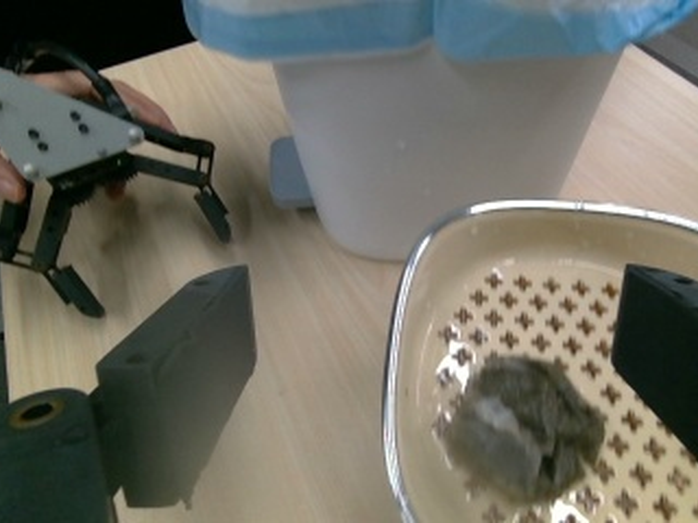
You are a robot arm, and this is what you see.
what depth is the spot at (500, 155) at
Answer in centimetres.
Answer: 25.2 cm
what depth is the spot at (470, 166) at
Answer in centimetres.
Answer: 25.6 cm
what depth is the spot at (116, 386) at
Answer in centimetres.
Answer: 6.7 cm
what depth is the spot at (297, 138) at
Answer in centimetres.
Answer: 27.4 cm
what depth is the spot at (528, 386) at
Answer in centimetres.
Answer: 16.9 cm
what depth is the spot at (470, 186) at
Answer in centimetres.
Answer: 27.0 cm
